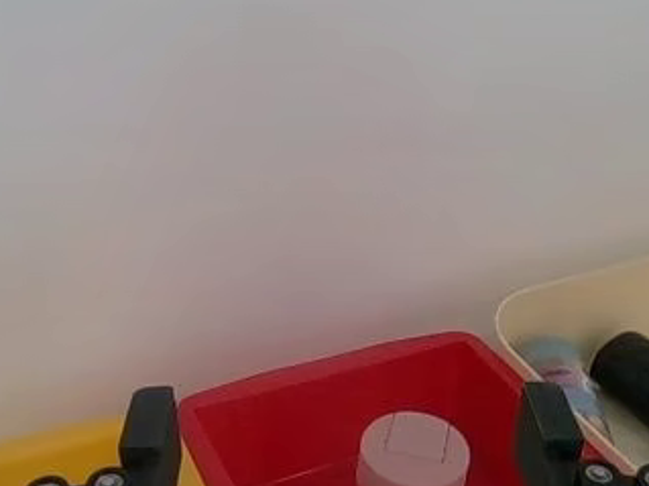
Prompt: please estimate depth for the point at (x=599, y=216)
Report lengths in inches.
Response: 20.6 in.

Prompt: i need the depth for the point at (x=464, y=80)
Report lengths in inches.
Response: 17.0 in.

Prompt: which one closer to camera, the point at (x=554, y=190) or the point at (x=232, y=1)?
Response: The point at (x=232, y=1).

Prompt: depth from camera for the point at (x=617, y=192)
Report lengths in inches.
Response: 20.5 in.

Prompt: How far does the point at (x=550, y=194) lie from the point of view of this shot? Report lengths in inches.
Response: 19.5 in.

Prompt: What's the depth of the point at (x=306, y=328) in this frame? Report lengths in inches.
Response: 18.2 in.

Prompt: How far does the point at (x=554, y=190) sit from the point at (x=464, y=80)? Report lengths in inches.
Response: 4.2 in.

